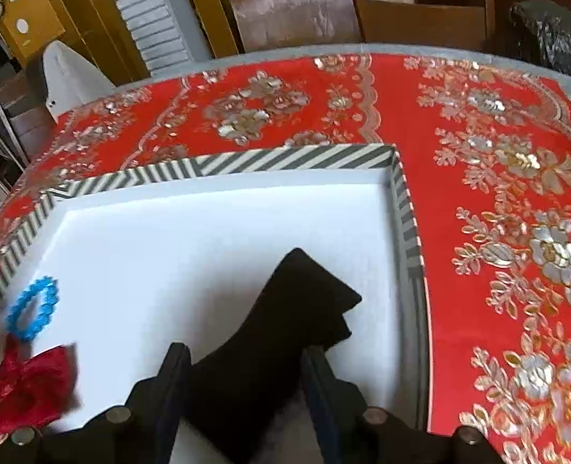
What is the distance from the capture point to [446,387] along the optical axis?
0.139 m

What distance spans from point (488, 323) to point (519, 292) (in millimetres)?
34

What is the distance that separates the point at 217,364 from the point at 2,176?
250.3 cm

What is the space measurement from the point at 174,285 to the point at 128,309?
3.8 cm

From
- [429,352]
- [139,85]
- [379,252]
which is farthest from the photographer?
[139,85]

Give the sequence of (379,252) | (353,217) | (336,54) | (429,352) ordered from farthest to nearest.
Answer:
(336,54) > (353,217) > (379,252) > (429,352)

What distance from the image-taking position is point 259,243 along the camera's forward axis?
218mm

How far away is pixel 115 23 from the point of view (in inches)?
33.85

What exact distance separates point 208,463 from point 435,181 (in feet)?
0.791

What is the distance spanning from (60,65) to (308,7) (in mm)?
706

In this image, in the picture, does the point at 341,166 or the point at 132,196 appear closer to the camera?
the point at 341,166

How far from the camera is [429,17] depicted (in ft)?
2.048

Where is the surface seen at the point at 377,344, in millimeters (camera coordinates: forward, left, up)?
(161, -50, -58)

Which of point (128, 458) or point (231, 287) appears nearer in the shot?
point (128, 458)

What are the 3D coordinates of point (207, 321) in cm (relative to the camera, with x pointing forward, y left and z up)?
(18.5, 4.6, -5.3)

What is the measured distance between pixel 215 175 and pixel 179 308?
0.352ft

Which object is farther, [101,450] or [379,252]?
[379,252]

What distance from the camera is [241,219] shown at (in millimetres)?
234

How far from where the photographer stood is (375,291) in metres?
0.181

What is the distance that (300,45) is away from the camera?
83.2 cm

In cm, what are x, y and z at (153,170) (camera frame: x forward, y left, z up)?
(25.1, 10.7, 5.2)

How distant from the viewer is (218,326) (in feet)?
0.598

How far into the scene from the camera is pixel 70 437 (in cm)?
6.0
